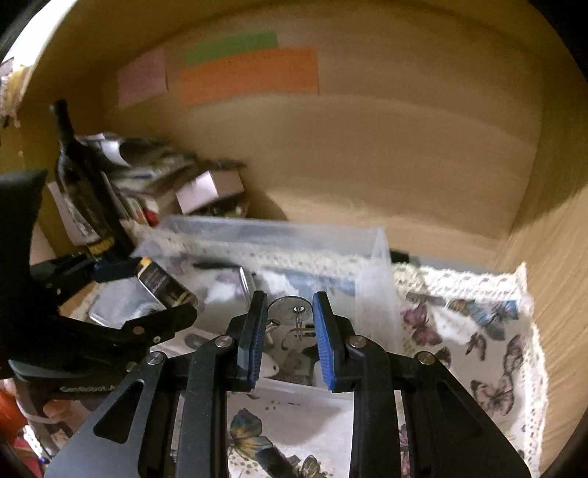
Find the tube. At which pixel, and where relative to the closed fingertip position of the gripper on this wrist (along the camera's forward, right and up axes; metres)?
(164, 283), offset (0.024, -0.096, 0.006)

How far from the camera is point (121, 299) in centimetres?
23.8

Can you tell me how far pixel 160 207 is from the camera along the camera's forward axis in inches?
10.88

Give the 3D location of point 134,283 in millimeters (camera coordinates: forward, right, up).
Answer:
(257, -211, -54)

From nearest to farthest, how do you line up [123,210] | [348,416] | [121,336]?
[121,336] → [348,416] → [123,210]

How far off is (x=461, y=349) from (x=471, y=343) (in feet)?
0.058

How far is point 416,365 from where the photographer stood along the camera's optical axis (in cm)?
6.4

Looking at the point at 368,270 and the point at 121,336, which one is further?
the point at 368,270

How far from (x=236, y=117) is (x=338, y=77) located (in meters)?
0.144

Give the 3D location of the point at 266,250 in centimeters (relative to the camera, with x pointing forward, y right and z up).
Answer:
(28.4, -2.7, -0.8)

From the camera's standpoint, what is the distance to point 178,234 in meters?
0.275

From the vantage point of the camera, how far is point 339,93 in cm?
21.5

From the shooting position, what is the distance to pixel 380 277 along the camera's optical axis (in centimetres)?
18.9

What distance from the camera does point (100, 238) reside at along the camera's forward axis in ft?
0.803

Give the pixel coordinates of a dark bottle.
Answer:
(81, 177)

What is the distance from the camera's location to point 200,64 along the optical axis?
8.87 inches

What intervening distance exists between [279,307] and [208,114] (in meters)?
0.290

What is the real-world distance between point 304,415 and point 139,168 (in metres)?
0.351

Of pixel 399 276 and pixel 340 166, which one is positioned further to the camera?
pixel 340 166
